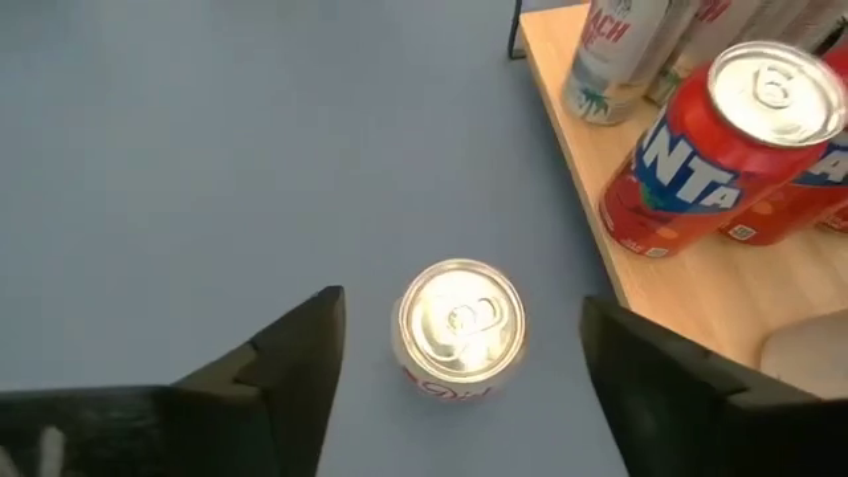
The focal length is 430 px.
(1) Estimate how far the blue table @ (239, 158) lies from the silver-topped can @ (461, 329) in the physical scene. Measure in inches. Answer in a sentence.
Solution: As the crow flies, the silver-topped can @ (461, 329) to the blue table @ (239, 158) is 11 inches.
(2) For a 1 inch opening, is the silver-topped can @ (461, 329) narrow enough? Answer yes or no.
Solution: No
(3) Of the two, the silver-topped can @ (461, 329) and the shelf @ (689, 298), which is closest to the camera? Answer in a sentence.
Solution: Between the shelf @ (689, 298) and the silver-topped can @ (461, 329), the nearer to the camera turns out to be the silver-topped can.
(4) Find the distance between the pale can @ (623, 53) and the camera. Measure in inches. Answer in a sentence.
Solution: Measured from the camera, the pale can @ (623, 53) is 11 inches away.
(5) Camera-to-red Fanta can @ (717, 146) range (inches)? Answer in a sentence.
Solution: From the viewpoint of this photo, the red Fanta can @ (717, 146) is 7 inches away.
